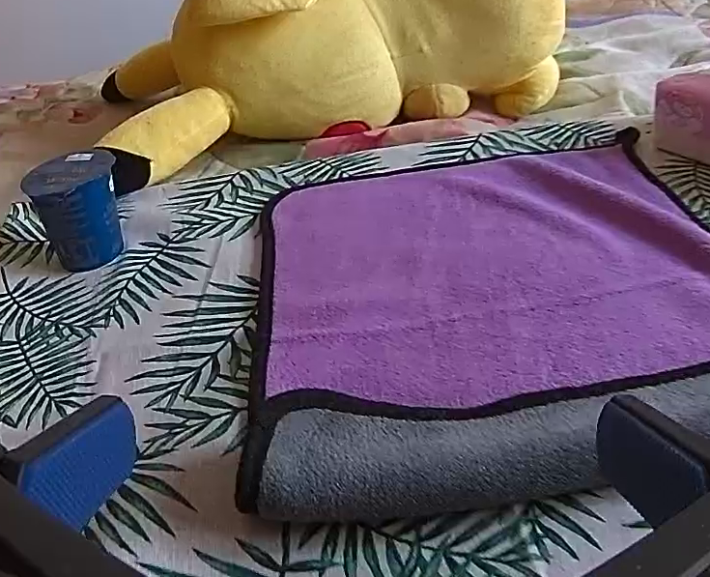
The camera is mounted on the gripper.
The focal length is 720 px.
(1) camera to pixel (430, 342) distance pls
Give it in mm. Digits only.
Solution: 370
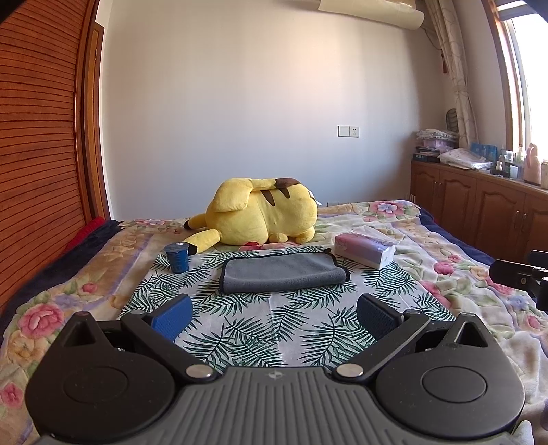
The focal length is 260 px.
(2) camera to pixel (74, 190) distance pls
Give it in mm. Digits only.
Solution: 737
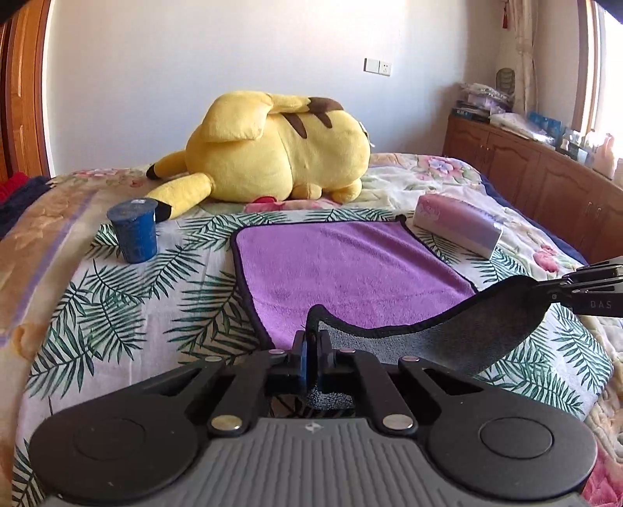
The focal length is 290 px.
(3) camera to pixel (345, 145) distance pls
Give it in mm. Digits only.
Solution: 551
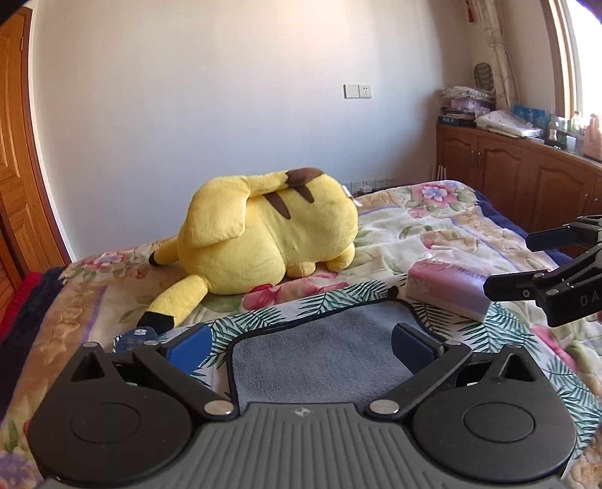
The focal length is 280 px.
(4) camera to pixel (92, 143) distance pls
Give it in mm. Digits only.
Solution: 1126
